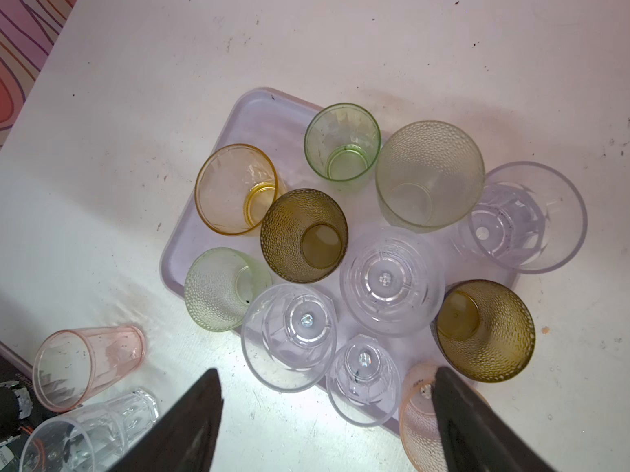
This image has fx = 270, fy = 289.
Query: If I want the fingers aimed exactly at the lavender tray at pixel column 253, row 118, how do I shift them without going forward? I need it in centimeters.
Result: 10 cm left and 5 cm up, roughly.
Query: The lavender tray at pixel column 253, row 118: how far in front of the fingers, along the direction the hand points? I need it in centimeters.
Result: Close to 33 cm.
